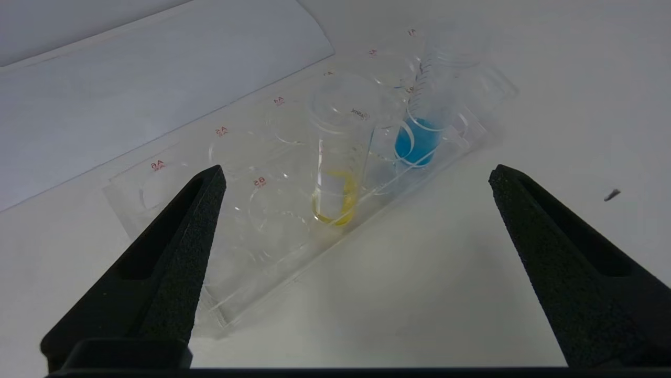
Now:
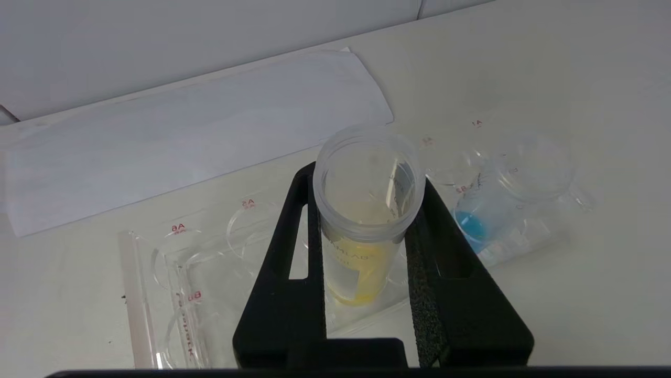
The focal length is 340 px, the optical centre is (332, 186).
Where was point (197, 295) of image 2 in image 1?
hidden
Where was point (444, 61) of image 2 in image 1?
out of view
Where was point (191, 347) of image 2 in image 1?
hidden
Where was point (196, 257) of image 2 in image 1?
hidden
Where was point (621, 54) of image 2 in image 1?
out of view
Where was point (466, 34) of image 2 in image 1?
out of view
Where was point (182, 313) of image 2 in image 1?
hidden
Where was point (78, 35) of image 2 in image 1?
out of view
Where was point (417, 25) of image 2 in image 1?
out of view
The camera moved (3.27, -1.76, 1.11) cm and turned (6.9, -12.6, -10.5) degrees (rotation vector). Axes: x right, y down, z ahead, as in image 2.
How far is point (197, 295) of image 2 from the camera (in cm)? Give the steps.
In image 1: hidden, so can't triangulate
Depth ≈ 21.9 cm
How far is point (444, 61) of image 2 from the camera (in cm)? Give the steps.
In image 1: out of view, so can't triangulate
Depth ≈ 33.9 cm
